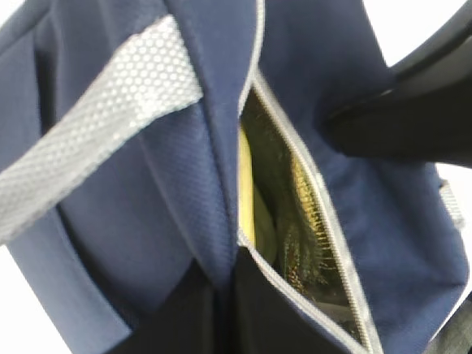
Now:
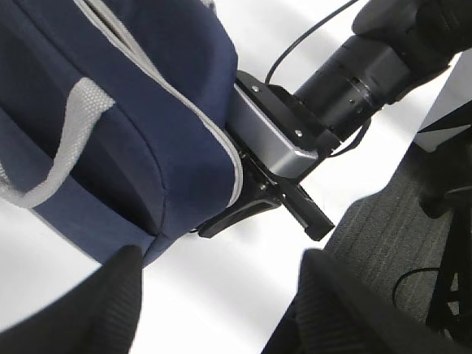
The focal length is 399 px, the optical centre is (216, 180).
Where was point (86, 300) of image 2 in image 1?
on the gripper
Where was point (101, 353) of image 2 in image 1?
on the gripper
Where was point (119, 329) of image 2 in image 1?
on the gripper
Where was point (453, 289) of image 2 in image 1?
out of view
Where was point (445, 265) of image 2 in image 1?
out of view
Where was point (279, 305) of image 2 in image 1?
out of view
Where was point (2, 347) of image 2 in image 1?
on the gripper
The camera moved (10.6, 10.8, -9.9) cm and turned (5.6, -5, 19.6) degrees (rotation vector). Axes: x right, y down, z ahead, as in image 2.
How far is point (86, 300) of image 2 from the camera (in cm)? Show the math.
Match in image 1: it moves with the camera, so can't triangulate
Depth ≈ 8.3 cm
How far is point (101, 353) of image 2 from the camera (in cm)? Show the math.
Match in image 1: it moves with the camera, so can't triangulate
Depth ≈ 8.1 cm
